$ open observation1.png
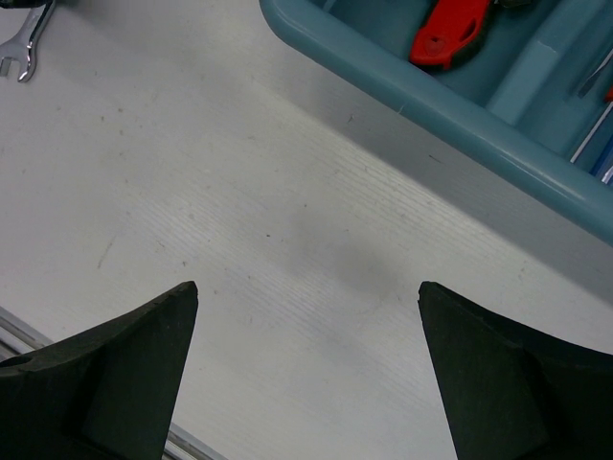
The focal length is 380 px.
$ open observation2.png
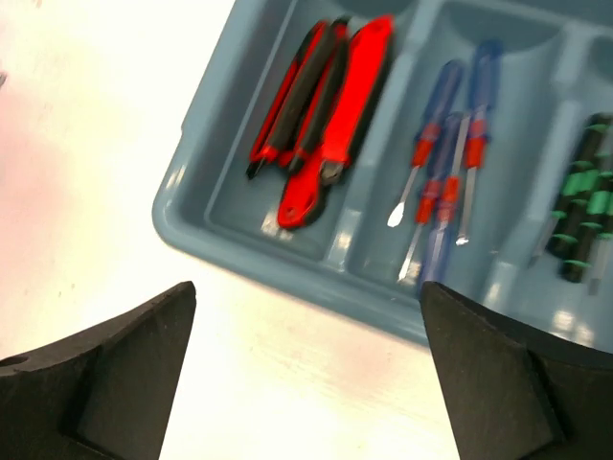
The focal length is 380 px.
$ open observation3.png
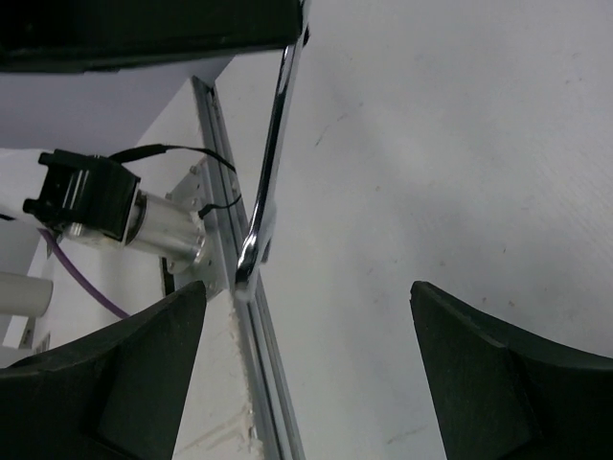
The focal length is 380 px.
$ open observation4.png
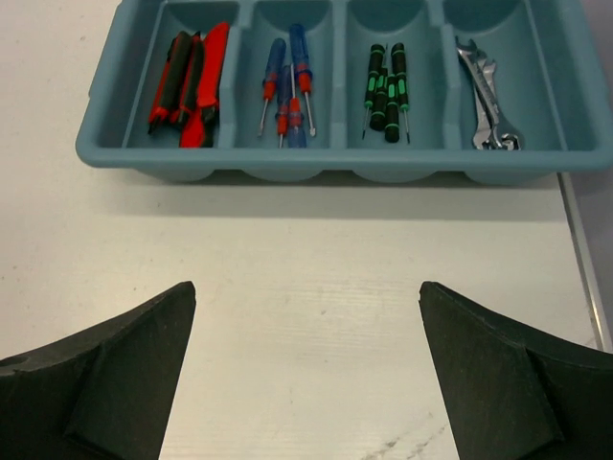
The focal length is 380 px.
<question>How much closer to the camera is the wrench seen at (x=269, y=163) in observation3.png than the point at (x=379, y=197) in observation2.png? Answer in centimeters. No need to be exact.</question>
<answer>19</answer>
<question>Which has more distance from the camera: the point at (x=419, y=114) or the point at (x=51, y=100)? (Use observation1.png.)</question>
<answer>point at (x=51, y=100)</answer>
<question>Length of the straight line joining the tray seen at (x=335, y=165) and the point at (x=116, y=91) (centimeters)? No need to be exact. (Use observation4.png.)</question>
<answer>26</answer>
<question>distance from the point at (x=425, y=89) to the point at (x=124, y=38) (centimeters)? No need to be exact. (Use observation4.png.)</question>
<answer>35</answer>
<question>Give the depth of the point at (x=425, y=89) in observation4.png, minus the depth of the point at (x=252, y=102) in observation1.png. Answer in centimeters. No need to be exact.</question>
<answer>18</answer>
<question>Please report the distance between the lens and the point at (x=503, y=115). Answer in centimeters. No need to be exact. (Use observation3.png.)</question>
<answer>25</answer>
